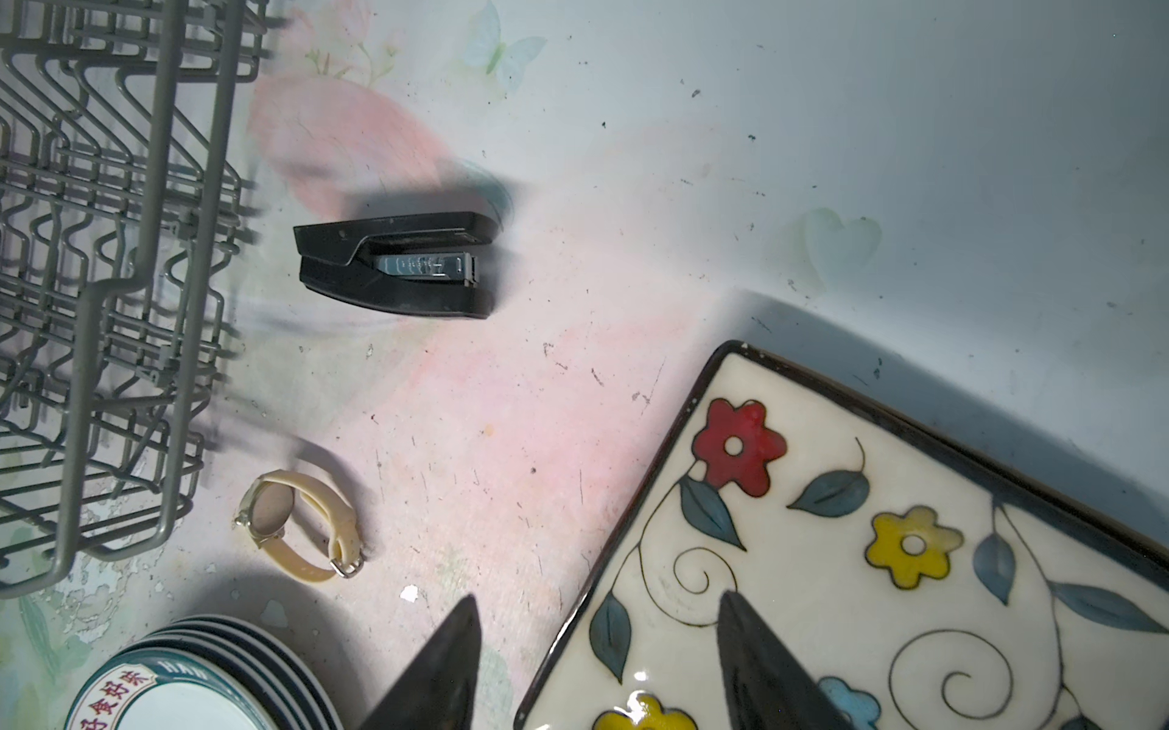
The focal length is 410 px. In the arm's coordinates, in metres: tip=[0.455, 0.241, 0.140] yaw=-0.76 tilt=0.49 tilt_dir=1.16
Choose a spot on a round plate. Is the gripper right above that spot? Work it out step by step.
Round plate: pixel (156, 688)
Spot straight below the gripper: (630, 493)
Offset right in the image ~ -0.277 m
Offset up in the image ~ -0.121 m
Image right, in the arm's axes = (cos(yaw), sin(yaw)) = (cos(-0.76), sin(-0.76)) = (0.725, -0.689)
Image up, in the arm's axes = (-sin(yaw), cos(yaw)) = (0.689, 0.725)
Move = offset right * image right + offset up * image up = -0.277 * (0.725, -0.689) + (-0.121) * (0.689, 0.725) = (-0.284, 0.103) m
Target = tip + move = (0.455, 0.241) + (-0.284, 0.103) = (0.171, 0.344) m
Length of the move = sqrt((-0.284)**2 + 0.103**2) = 0.302 m
Lined up (within 0.02 m)? 0.302 >= 0.02, so no
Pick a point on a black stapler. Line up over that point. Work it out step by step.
Black stapler: pixel (396, 264)
Spot straight below the gripper: (630, 493)
Offset right in the image ~ -0.118 m
Offset up in the image ~ 0.103 m
Image right, in the arm's axes = (cos(yaw), sin(yaw)) = (cos(-0.76), sin(-0.76)) = (0.725, -0.689)
Image up, in the arm's axes = (-sin(yaw), cos(yaw)) = (0.689, 0.725)
Move = offset right * image right + offset up * image up = -0.118 * (0.725, -0.689) + 0.103 * (0.689, 0.725) = (-0.015, 0.156) m
Target = tip + move = (0.455, 0.241) + (-0.015, 0.156) = (0.440, 0.397) m
Length of the move = sqrt((-0.015)**2 + 0.156**2) = 0.157 m
Lined up already (within 0.02 m)? 0.157 >= 0.02, so no
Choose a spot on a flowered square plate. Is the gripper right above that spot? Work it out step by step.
Flowered square plate: pixel (964, 604)
Spot straight below the gripper: (630, 493)
Offset right in the image ~ 0.136 m
Offset up in the image ~ -0.035 m
Image right, in the arm's axes = (cos(yaw), sin(yaw)) = (cos(-0.76), sin(-0.76)) = (0.725, -0.689)
Image up, in the arm's axes = (-sin(yaw), cos(yaw)) = (0.689, 0.725)
Move = offset right * image right + offset up * image up = 0.136 * (0.725, -0.689) + (-0.035) * (0.689, 0.725) = (0.074, -0.119) m
Target = tip + move = (0.455, 0.241) + (0.074, -0.119) = (0.529, 0.122) m
Length of the move = sqrt(0.074**2 + (-0.119)**2) = 0.140 m
Lined up (within 0.02 m)? 0.140 >= 0.02, so no
